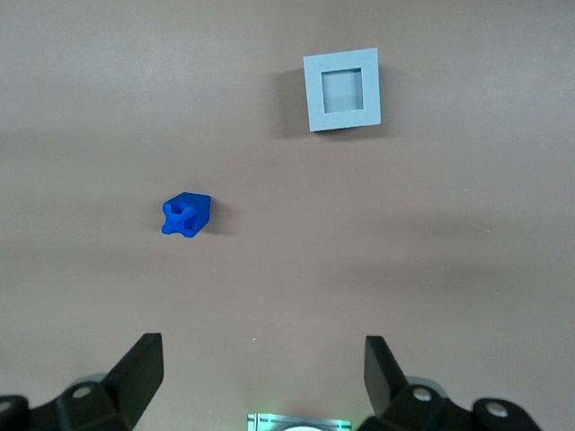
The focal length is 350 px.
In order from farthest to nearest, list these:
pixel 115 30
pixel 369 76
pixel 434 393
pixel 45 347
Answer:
pixel 45 347 > pixel 115 30 > pixel 369 76 > pixel 434 393

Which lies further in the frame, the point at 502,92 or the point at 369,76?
the point at 502,92

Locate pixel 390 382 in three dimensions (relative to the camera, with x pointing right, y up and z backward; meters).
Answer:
(0.031, -0.052, -0.107)

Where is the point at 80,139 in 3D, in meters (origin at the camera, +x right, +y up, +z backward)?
(-0.328, 0.119, -0.533)

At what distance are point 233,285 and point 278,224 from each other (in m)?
0.132

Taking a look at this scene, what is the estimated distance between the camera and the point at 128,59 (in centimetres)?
50.2

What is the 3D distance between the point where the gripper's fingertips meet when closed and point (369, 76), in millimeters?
368

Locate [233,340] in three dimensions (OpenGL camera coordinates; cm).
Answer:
(-10.3, -22.1, -61.1)

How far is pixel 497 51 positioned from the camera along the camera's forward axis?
0.484m

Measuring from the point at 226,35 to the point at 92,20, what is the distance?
0.638ft

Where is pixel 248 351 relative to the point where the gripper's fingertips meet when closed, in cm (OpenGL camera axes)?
(-6.7, -18.9, -46.0)

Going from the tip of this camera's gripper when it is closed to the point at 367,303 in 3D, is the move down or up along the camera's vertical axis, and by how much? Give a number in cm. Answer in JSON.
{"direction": "down", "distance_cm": 9.6}

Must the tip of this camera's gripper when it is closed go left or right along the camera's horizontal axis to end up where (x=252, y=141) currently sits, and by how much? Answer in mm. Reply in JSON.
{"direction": "left", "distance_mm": 50}

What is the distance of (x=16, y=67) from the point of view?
510 mm

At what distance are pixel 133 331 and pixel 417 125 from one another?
1.933 feet

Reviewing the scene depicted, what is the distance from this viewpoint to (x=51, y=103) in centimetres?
52.1

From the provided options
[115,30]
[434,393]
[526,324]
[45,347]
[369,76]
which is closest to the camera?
[434,393]

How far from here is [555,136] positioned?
50.9 centimetres

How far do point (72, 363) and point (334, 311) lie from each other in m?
0.493

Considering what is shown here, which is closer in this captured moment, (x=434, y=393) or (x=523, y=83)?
(x=434, y=393)

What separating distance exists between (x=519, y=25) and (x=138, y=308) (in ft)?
2.406

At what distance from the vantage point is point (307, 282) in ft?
1.901

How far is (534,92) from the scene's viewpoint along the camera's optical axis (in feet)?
1.626

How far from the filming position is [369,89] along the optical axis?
0.428m

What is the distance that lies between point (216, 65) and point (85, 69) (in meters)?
0.195

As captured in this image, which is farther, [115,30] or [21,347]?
[21,347]

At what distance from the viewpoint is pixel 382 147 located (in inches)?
20.54
